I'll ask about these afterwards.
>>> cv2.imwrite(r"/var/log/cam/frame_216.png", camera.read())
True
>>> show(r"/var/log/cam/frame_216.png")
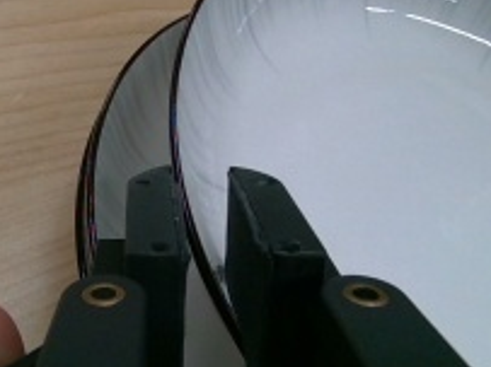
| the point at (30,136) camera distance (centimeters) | 16 |
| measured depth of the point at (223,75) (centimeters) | 15 |
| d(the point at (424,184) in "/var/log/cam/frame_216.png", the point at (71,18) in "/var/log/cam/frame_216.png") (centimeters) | 14 |
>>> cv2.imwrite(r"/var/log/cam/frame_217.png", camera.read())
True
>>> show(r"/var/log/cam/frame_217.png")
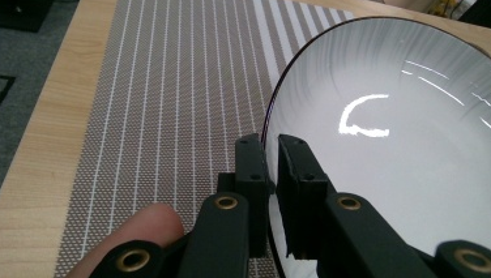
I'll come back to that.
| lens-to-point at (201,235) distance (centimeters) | 6 |
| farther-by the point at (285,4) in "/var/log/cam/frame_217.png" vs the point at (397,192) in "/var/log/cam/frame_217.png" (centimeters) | 20 |
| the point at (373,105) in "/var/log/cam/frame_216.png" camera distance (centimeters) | 19 |
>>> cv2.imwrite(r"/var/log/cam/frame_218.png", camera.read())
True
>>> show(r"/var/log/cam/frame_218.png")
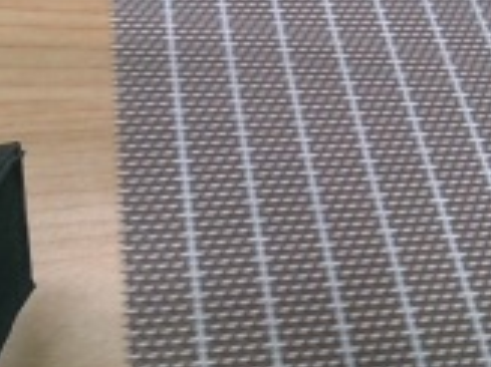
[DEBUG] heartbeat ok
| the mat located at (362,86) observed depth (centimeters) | 14 |
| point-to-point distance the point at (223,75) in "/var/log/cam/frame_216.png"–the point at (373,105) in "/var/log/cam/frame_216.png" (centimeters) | 6 |
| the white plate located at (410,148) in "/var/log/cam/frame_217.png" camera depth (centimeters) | 18 |
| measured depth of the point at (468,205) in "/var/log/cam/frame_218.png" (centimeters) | 13 |
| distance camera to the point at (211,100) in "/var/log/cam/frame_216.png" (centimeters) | 14 |
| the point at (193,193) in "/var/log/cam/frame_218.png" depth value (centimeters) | 13 |
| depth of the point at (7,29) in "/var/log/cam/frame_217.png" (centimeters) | 104 |
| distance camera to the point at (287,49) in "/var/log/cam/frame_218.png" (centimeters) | 15 |
